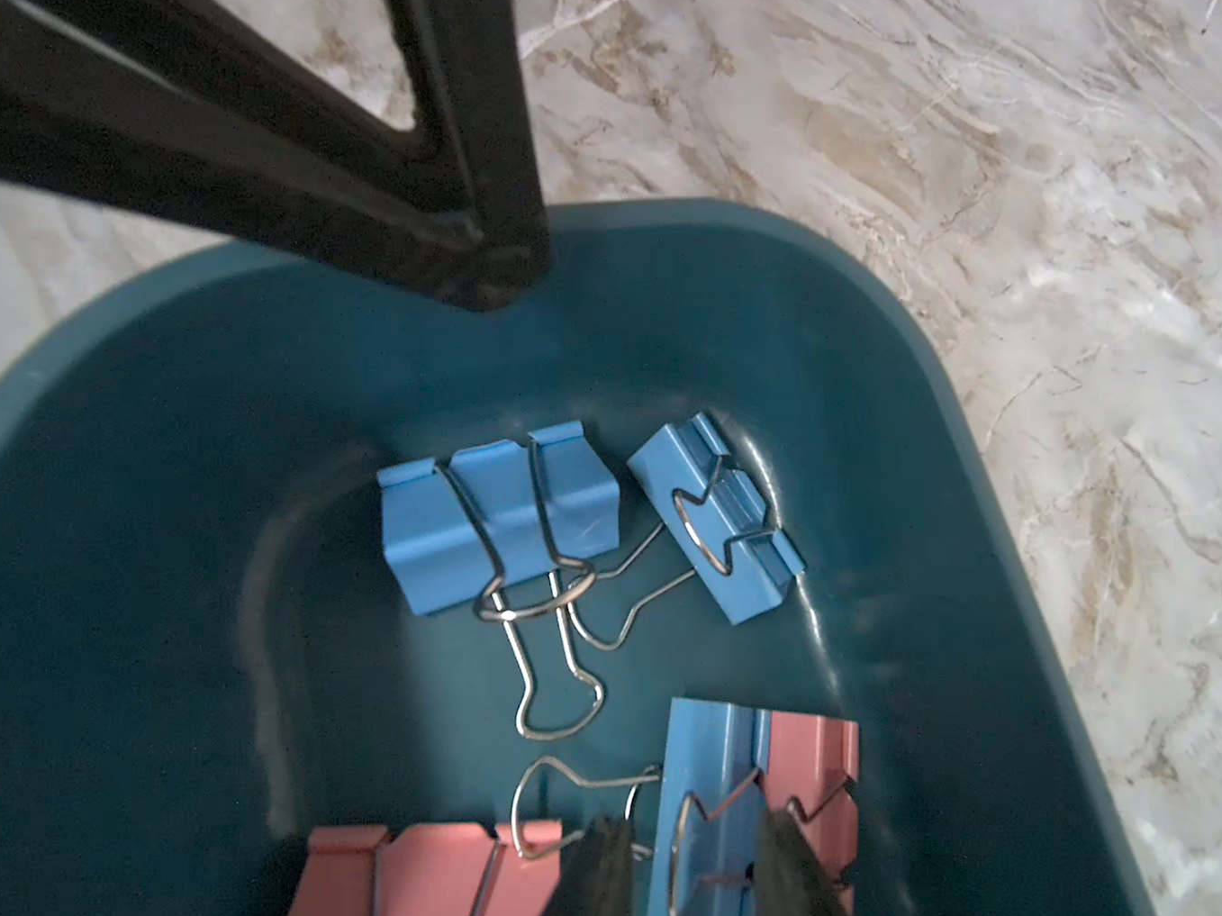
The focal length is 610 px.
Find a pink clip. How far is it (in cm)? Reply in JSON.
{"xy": [434, 858], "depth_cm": 12.3}
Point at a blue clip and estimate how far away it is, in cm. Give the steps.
Location: (710, 506)
Edges: (660, 429), (776, 605)
Size in pixels = sqrt((776 - 660)^2 + (605 - 429)^2) = 211 px
True size: about 5.1 cm
Distance = focal length * true size / size in pixels = 610 * 5.1 / 211 = 14.7 cm
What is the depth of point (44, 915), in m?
0.075
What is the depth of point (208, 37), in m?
0.074
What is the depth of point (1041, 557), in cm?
20.9
